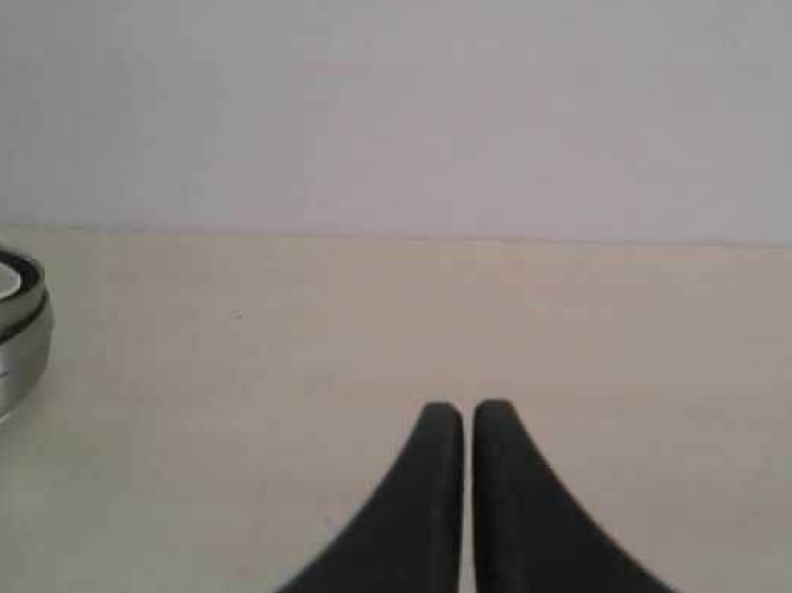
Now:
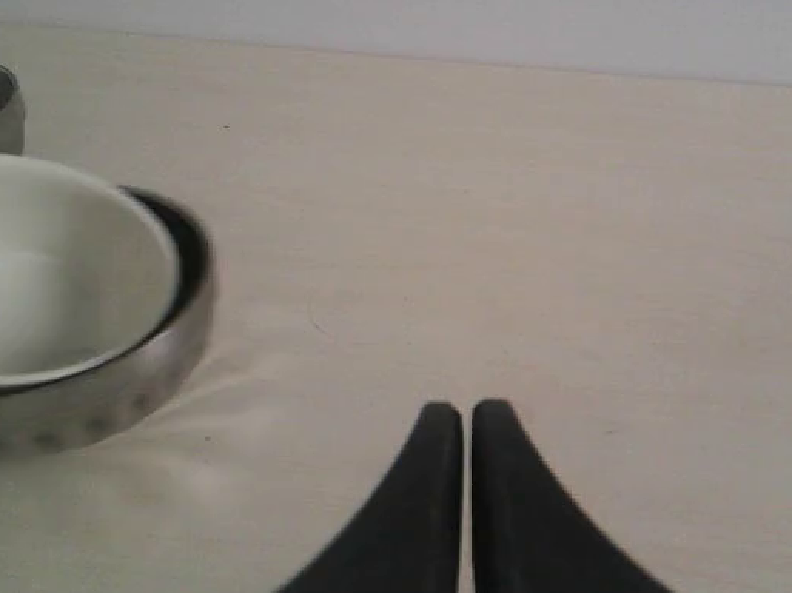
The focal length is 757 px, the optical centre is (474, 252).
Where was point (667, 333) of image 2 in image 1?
[675, 507]
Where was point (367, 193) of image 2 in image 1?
[373, 375]
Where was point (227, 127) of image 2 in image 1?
[239, 316]
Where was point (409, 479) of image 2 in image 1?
on the gripper
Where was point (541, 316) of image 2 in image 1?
hidden
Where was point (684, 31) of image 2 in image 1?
[666, 201]
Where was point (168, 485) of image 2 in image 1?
out of view
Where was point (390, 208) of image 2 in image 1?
[396, 389]
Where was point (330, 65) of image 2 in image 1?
[336, 249]
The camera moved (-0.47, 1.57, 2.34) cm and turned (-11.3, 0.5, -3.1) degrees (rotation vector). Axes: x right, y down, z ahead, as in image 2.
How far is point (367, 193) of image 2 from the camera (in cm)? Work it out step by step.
Match in image 1: (373, 375)
Lens distortion: small
With the camera's turn undone = (373, 375) rotated by (11.3, -0.5, 3.1) degrees = (365, 219)
Parallax in y = 219 − 193 = 26 px
Pixels from centre = 219 − 252 = -33 px
Depth = (focal length × move down − pixels from centre × move ahead) / parallax = (757 × 1.57 − (-33) × 2.34) / 26 = (1188.49 − (-77.22)) / 26 = 1265.71 / 26 = 48.7 cm
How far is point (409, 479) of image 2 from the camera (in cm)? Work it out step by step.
Match in image 1: it moves with the camera, so can't triangulate
Estimated depth ≈ 9.0 cm
